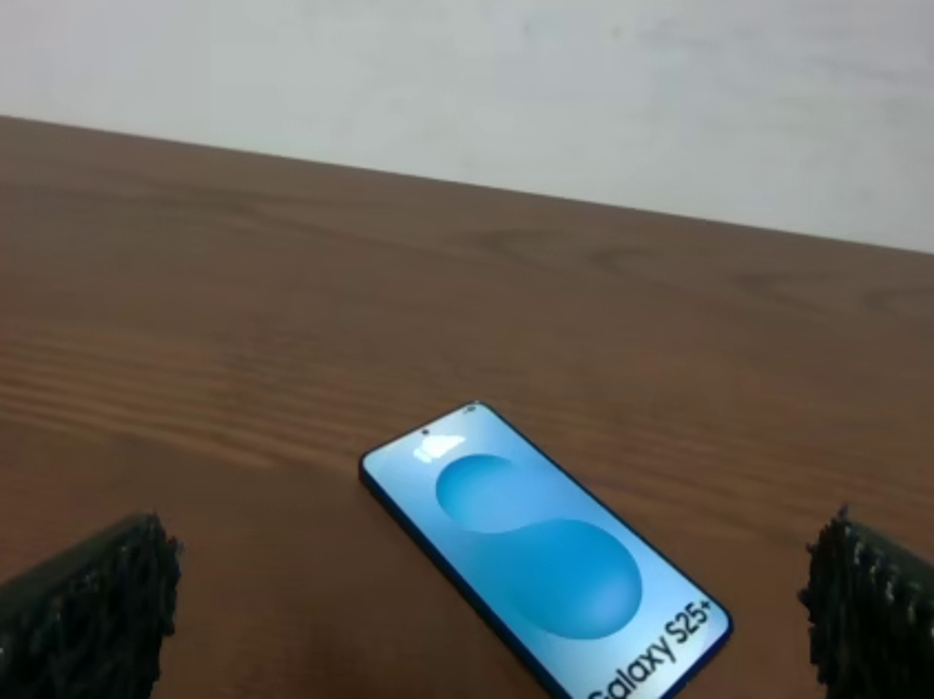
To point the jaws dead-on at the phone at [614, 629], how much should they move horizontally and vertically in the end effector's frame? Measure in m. Move 0.043 metres right and 0.151 metres down.
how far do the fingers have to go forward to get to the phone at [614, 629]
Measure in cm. 11.2 centimetres along the approach axis.
